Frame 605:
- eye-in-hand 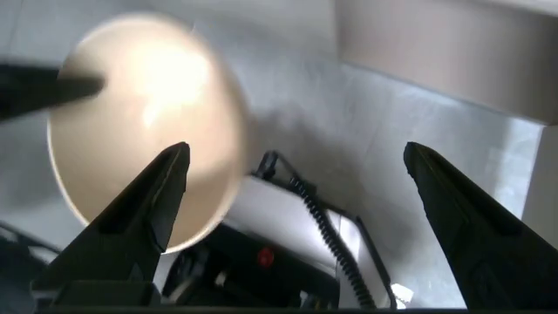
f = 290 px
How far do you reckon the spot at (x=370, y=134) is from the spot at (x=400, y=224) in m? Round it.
Best guess: 0.23 metres.
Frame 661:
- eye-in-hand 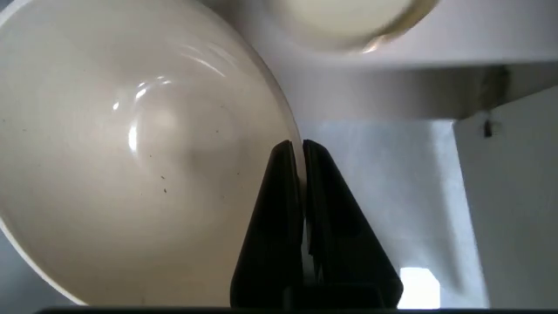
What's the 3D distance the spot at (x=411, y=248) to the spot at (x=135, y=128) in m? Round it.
approx 0.64 metres
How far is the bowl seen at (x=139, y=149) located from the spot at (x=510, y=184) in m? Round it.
That's roughly 0.44 metres.
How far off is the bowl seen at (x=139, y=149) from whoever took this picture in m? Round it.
Somewhere near 0.17 metres.
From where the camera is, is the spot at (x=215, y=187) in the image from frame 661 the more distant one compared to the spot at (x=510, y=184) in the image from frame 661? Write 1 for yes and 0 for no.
0
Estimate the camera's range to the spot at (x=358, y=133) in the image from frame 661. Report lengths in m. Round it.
Estimated at 0.67 metres.
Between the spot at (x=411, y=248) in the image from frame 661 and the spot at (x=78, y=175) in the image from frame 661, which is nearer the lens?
The spot at (x=78, y=175) in the image from frame 661 is nearer the lens.
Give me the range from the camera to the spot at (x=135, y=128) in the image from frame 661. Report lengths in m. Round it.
Close to 0.17 metres.
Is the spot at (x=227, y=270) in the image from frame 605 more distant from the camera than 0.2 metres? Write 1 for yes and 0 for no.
1
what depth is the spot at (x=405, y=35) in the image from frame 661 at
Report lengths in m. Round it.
Approximately 0.26 metres.
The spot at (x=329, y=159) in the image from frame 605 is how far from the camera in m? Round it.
Estimated at 0.72 metres.
